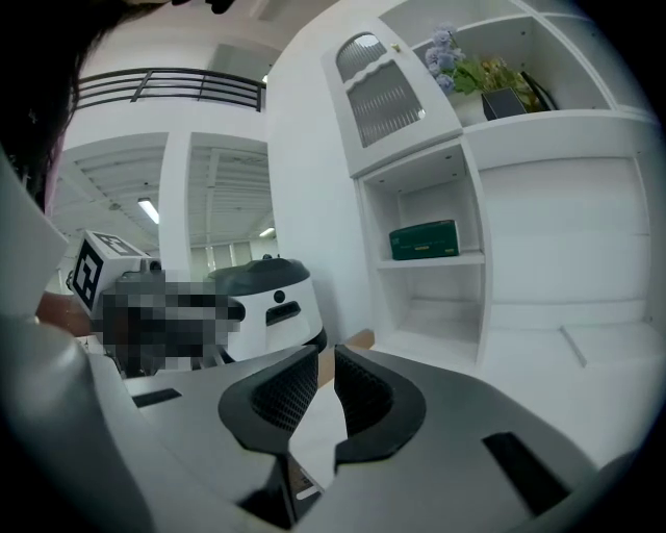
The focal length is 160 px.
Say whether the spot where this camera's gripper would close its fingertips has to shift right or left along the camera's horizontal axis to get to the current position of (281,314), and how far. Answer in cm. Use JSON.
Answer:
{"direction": "left", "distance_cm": 20.6}

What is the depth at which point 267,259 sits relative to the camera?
0.66 m

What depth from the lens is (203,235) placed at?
3.99 metres

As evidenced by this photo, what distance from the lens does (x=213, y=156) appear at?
54.24 inches

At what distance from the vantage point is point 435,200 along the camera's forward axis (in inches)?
18.22

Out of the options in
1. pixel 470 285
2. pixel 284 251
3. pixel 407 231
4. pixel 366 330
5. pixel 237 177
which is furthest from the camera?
pixel 237 177

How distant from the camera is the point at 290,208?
1180mm

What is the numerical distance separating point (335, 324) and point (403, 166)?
92.3 cm

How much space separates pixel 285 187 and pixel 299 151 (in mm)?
318

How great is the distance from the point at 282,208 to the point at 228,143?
99.4cm

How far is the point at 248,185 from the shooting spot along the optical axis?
8.174 feet

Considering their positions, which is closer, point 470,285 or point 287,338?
point 470,285

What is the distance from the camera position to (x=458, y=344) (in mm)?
338

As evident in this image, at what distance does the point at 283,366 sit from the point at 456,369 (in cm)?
41.3

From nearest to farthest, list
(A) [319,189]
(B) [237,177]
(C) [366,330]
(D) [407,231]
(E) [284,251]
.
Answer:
(D) [407,231] < (C) [366,330] < (A) [319,189] < (E) [284,251] < (B) [237,177]

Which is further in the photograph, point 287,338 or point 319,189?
point 319,189

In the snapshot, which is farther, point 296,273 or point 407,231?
point 296,273

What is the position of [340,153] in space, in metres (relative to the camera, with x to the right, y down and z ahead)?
(0.051, -0.605, 0.730)

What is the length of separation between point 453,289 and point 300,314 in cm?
64.0

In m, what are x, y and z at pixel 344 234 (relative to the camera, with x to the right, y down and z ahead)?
(0.072, -0.171, 0.816)

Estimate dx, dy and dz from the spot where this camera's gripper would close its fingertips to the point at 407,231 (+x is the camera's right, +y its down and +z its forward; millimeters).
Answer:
(191, -139, 247)

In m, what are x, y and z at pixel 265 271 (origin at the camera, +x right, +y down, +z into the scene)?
(-0.274, 0.017, 0.631)

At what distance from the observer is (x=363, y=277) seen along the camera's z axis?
76.9 centimetres

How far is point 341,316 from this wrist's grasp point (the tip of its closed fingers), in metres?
0.87

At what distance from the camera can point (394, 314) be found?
49.3 centimetres

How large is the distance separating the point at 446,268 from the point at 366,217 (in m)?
0.35

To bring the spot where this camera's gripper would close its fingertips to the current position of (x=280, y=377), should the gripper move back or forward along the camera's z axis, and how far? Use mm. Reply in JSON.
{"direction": "back", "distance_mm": 40}
